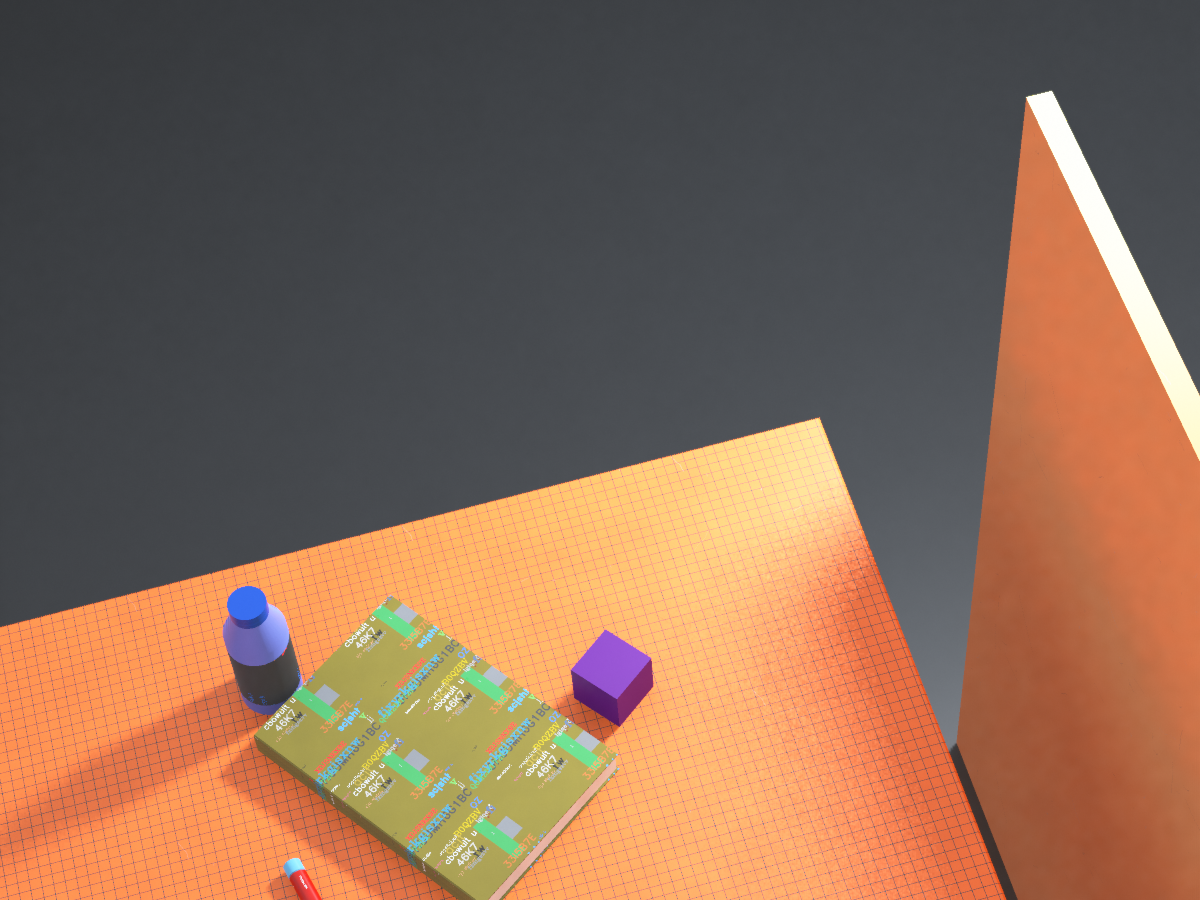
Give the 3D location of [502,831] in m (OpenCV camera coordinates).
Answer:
(-0.073, 0.287, 2.142)

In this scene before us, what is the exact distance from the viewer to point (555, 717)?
2.195 m

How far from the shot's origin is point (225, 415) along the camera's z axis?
10.599ft

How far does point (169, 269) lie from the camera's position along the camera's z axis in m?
3.353

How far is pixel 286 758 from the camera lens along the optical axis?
7.174 feet

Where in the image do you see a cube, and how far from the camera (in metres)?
(612, 678), 2.188 metres

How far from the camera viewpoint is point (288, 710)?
87.02 inches

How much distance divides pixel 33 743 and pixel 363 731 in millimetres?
265

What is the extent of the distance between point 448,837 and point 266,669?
0.627ft

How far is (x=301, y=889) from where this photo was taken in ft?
7.009

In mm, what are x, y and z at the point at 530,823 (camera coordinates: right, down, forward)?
(-52, 281, 2145)

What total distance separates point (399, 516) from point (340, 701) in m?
0.938

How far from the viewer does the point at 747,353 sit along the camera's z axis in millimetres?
3241

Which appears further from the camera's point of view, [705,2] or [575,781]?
[705,2]

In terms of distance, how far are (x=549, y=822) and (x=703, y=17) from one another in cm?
161.8

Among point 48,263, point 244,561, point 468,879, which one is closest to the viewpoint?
point 468,879

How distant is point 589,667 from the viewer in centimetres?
219.5

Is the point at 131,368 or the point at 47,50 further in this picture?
the point at 47,50
